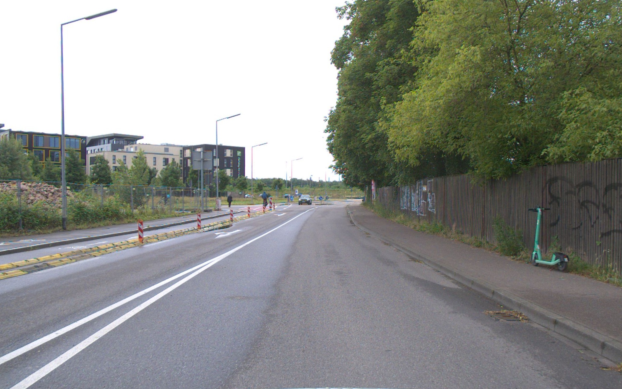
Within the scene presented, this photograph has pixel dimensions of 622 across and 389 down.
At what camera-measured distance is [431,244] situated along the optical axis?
51.8 ft

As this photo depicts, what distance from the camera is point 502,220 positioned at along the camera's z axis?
572 inches

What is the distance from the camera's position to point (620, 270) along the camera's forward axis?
30.4 feet

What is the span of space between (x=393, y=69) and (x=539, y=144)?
7.08m

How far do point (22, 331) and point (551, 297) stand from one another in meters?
7.01

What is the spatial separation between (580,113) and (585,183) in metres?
1.72

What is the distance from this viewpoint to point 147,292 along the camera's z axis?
332 inches

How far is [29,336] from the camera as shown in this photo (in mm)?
5710

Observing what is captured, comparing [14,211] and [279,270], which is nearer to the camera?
[279,270]

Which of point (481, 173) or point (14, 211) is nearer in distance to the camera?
point (481, 173)

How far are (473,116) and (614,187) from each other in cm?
315

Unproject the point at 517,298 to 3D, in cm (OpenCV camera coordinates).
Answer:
(304, 145, 777)

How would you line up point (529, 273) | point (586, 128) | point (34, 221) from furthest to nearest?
1. point (34, 221)
2. point (529, 273)
3. point (586, 128)

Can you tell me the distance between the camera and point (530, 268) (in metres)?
10.6

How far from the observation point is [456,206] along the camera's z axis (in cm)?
1871

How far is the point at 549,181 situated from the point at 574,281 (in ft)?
10.7

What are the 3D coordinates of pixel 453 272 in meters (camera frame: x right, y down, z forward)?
(2.88, 1.50, 10.67)

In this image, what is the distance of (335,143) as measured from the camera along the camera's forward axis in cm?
2946

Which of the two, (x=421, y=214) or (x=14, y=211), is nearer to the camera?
(x=14, y=211)

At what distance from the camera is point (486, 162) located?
14.0 metres

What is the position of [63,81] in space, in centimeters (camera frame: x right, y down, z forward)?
(-1046, -456, 2255)

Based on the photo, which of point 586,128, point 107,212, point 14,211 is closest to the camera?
point 586,128

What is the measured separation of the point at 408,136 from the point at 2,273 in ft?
30.8
